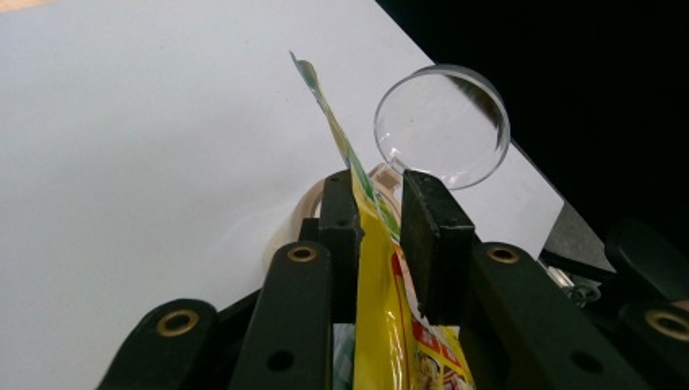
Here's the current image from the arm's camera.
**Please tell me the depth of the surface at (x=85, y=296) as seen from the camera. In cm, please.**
about 23.2 centimetres

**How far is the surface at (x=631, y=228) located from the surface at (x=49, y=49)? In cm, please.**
about 60.5 centimetres

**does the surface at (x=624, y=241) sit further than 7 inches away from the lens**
yes

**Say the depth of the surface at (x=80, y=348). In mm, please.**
about 221 millimetres

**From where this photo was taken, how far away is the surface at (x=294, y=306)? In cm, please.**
about 6.0 centimetres

